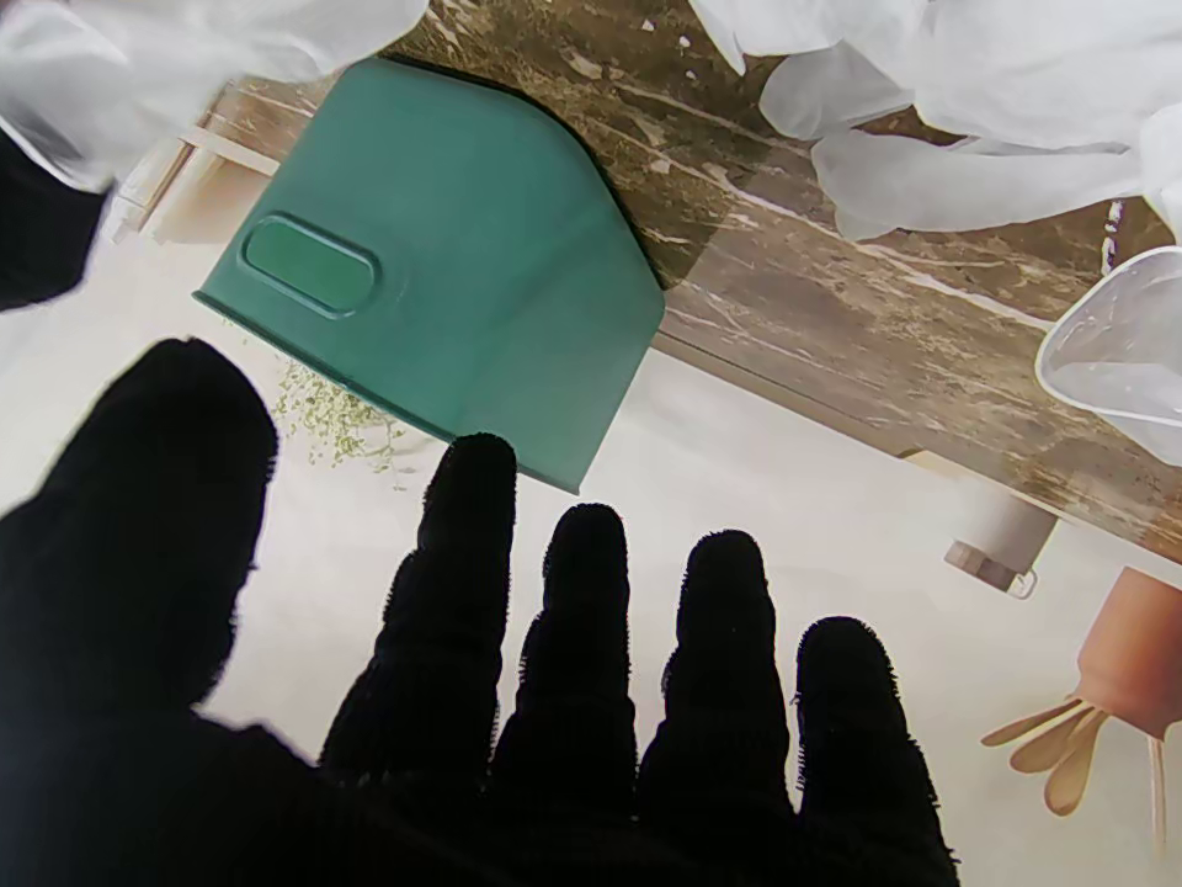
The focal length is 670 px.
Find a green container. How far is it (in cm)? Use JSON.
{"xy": [432, 266], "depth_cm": 27.6}
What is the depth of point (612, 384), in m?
0.434
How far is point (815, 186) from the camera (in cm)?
24.1
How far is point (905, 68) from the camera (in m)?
0.152
